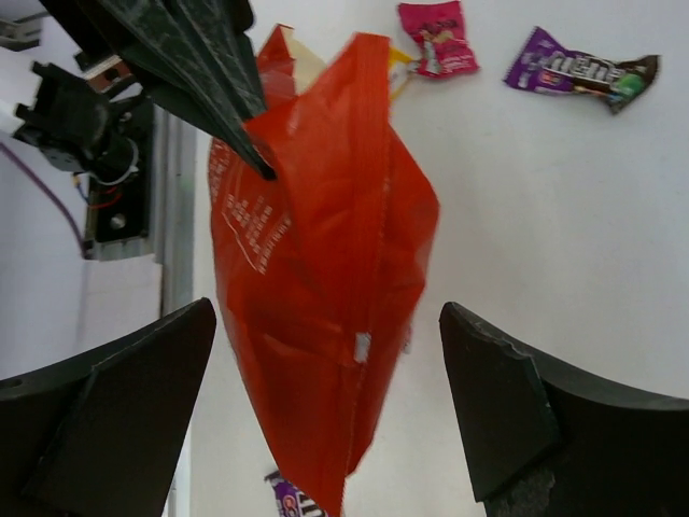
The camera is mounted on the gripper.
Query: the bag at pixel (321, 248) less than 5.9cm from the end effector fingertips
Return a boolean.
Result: True
